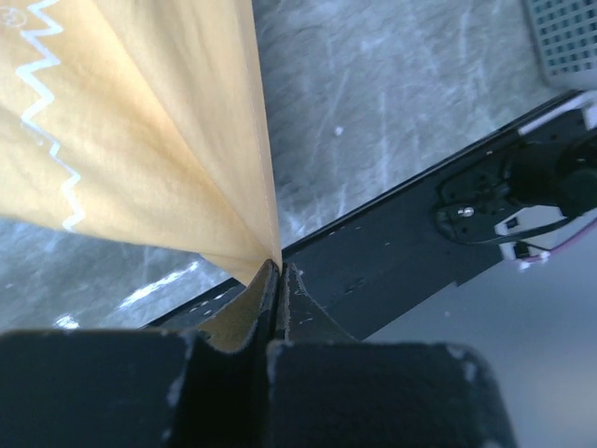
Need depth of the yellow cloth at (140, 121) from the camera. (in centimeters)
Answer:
Approximately 26.1cm
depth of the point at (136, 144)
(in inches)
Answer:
Approximately 10.2in
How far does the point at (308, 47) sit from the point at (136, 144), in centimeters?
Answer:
Approximately 16.7cm
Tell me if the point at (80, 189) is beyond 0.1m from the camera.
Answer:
Yep
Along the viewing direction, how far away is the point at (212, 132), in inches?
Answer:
Approximately 10.2in
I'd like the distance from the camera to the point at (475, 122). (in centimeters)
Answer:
Approximately 37.4cm
